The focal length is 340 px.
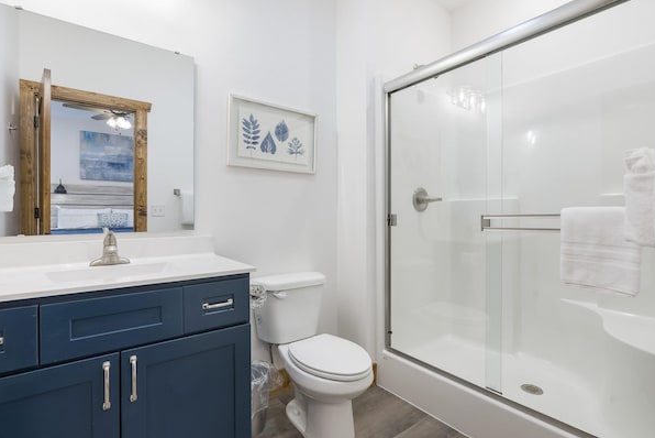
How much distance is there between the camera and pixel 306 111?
209cm

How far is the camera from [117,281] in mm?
1090

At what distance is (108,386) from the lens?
3.52 ft

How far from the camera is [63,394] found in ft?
3.33

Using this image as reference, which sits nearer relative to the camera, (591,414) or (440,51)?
(591,414)

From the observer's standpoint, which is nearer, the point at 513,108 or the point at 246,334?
the point at 246,334

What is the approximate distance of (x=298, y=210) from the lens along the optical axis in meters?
2.10

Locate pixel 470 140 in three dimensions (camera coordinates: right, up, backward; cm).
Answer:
(84, 46, -200)

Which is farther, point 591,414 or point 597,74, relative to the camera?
point 597,74

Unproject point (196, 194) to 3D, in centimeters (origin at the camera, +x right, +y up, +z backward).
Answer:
(-65, 12, -172)

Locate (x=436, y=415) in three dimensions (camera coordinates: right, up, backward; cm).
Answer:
(56, -101, -177)

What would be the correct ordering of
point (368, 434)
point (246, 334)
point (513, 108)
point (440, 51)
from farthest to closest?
point (440, 51)
point (513, 108)
point (368, 434)
point (246, 334)

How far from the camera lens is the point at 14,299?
3.11 ft

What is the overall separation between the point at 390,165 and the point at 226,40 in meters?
1.15

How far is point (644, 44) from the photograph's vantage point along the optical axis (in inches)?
66.3

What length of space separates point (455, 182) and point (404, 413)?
1.33 metres

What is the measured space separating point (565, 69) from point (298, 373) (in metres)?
2.19

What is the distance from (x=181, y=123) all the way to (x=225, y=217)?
0.50 m

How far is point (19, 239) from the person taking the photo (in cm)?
134

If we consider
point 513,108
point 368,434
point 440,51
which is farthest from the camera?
point 440,51

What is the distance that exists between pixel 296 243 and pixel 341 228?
13.5 inches

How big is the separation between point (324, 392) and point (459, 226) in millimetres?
1255

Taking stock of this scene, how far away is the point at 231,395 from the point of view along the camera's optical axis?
132 centimetres
